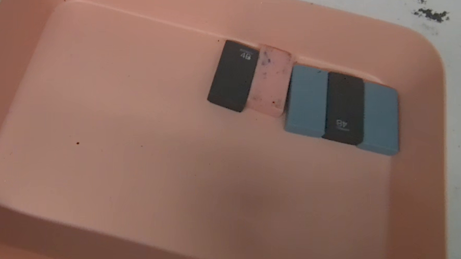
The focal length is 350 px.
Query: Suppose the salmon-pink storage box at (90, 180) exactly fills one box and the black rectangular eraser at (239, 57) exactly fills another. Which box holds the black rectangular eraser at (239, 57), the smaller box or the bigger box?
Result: the smaller box
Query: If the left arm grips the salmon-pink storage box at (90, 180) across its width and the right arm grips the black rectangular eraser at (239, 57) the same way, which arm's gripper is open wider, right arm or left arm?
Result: left arm
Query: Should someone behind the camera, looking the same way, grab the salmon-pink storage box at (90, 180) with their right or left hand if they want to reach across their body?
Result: right
